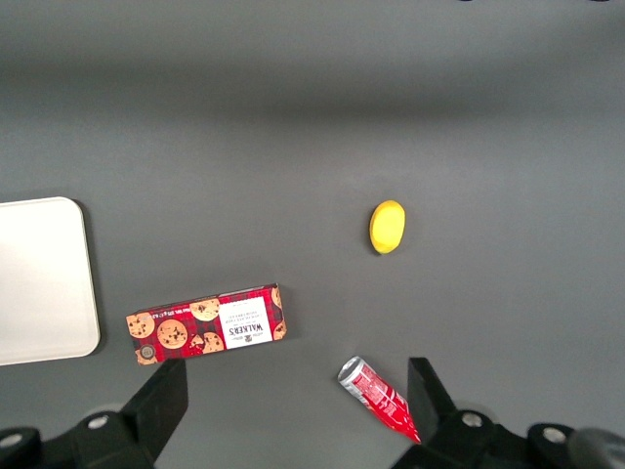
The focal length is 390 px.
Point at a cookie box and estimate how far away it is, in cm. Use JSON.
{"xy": [218, 322], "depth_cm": 56.8}
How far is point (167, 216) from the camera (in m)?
0.587
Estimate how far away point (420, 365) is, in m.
0.131
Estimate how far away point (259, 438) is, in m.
0.620
